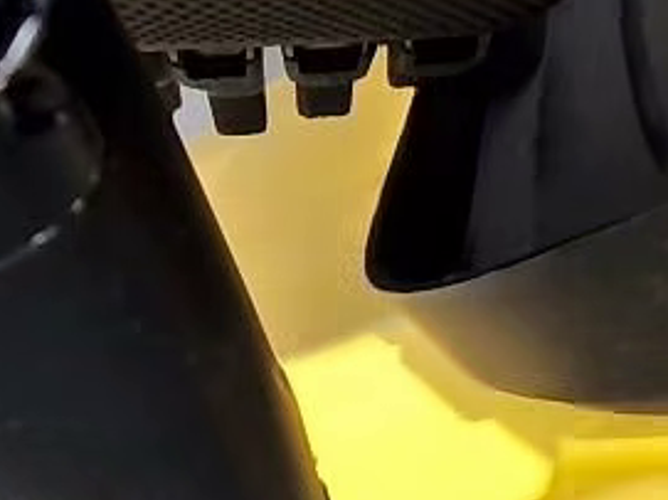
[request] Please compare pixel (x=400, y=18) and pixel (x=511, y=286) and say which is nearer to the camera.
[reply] Pixel (x=400, y=18).
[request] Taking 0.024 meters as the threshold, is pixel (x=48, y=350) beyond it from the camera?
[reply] Yes.
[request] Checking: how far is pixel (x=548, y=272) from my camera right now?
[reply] 0.121 meters.
